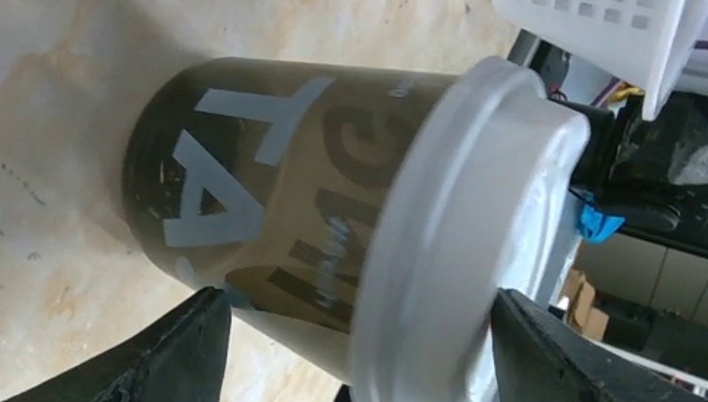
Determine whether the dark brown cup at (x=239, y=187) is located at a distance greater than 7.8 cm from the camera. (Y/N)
Y

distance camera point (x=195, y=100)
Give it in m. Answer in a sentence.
Point (x=195, y=100) has a depth from the camera of 0.162 m.

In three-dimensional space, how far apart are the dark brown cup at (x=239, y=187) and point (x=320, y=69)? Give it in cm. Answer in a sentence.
The real-world distance between the dark brown cup at (x=239, y=187) and point (x=320, y=69) is approximately 3.7 cm.

